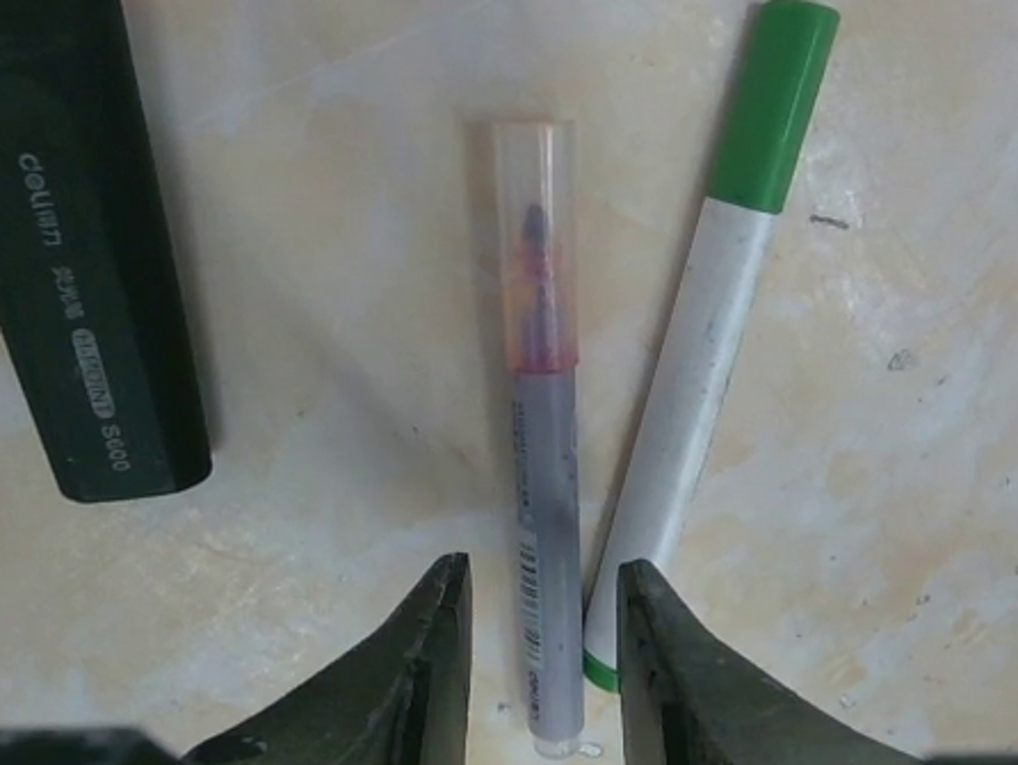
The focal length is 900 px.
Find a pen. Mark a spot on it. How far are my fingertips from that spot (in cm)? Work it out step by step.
Where the fingertips would meet: pixel (549, 584), depth ≈ 14.9 cm
Pen: pixel (535, 149), depth ≈ 13.8 cm
Ahead = object depth - fingertip depth = 13.8 - 14.9 = -1.1 cm
Right of the fingertips ≈ -0.2 cm
Down from the fingertips ≈ -6.9 cm
Total distance = sqrt(ahead^2 + right^2 + down^2) = sqrt((-1.1)^2 + (-0.2)^2 + (-6.9)^2) = 7.0 cm
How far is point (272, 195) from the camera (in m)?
0.136
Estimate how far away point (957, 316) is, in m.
0.163
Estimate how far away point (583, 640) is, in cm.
17.1
